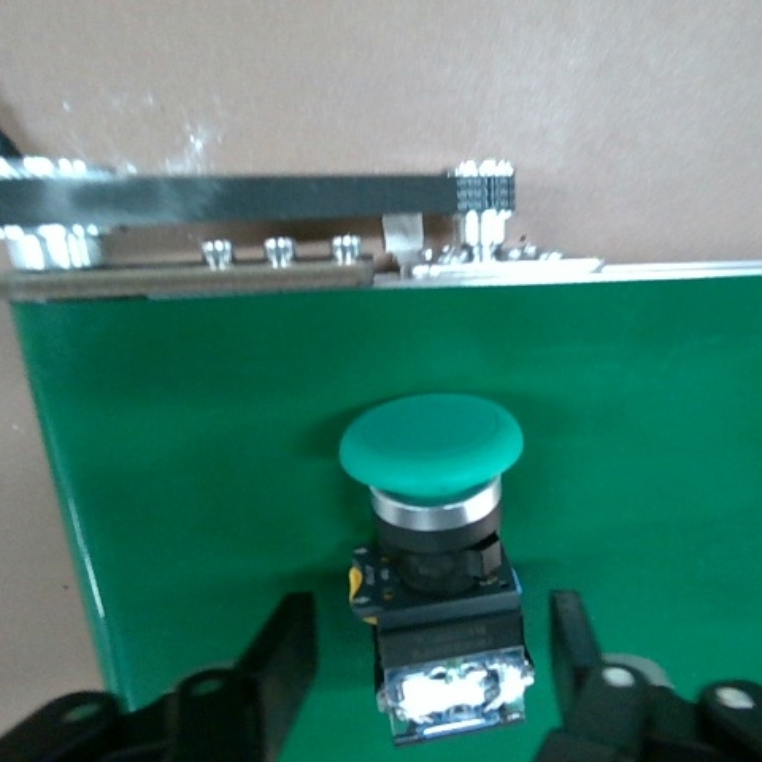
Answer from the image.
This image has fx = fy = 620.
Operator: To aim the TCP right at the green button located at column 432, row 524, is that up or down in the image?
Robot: up
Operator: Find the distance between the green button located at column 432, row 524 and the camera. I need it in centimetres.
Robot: 13.8
